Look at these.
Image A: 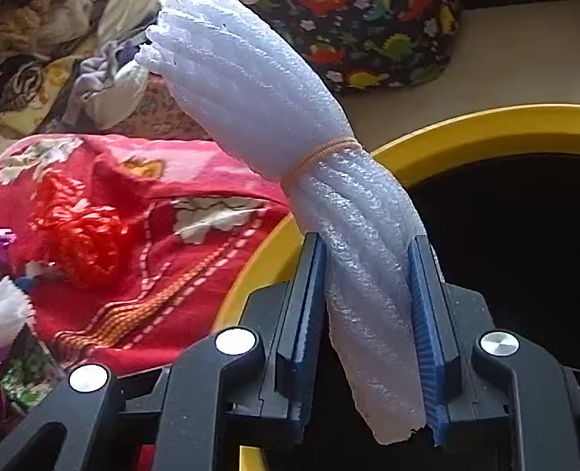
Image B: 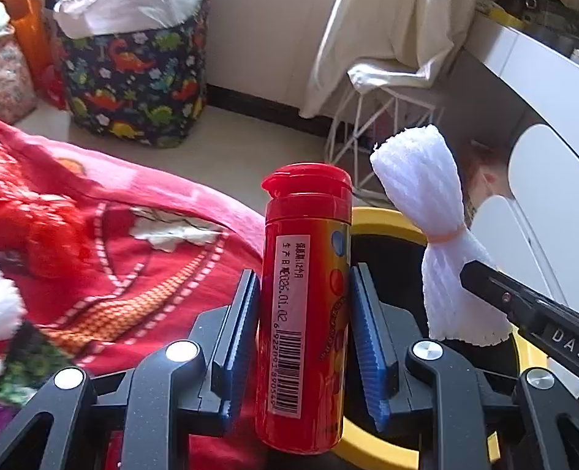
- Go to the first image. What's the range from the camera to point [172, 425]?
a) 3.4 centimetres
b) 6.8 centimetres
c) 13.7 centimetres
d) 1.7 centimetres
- b) 6.8 centimetres
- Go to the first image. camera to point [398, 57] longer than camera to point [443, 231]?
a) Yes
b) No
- a) Yes
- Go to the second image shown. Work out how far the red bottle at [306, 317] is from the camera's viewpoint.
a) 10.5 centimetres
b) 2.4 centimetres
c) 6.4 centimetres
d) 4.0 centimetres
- a) 10.5 centimetres
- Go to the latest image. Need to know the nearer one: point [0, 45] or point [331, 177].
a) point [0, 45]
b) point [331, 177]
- b) point [331, 177]
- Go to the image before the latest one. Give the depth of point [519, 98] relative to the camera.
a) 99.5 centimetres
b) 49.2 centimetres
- a) 99.5 centimetres
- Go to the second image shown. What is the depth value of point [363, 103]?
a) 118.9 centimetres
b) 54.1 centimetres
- a) 118.9 centimetres
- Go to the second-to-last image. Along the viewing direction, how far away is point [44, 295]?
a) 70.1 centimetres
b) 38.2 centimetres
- b) 38.2 centimetres
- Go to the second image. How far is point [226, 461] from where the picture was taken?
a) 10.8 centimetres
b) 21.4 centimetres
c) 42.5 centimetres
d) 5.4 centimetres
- b) 21.4 centimetres
